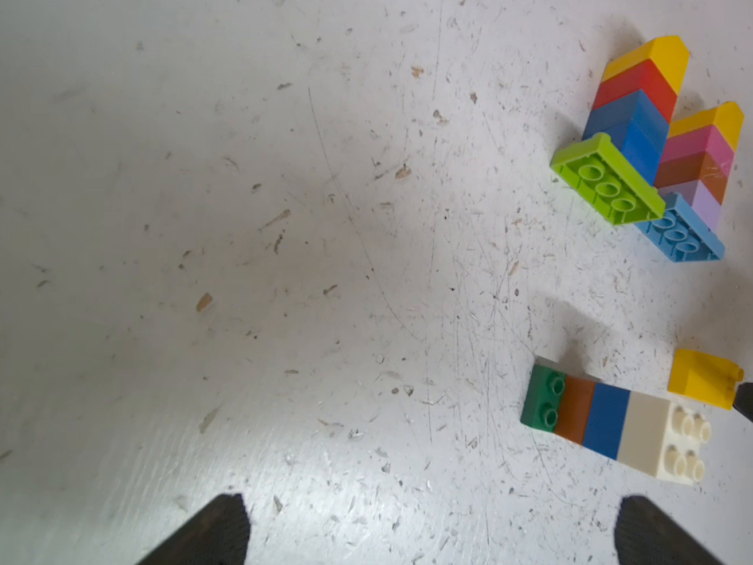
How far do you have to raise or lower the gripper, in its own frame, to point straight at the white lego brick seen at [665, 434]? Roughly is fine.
Down: 3 centimetres
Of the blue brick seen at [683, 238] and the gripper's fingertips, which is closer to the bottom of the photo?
The gripper's fingertips
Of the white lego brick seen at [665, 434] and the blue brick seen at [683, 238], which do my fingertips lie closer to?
The white lego brick
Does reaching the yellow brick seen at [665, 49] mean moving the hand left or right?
Right
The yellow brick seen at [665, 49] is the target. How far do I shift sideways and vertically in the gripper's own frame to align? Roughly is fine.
Right: 13 centimetres, then up: 11 centimetres
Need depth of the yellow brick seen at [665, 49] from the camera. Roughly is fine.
21 centimetres
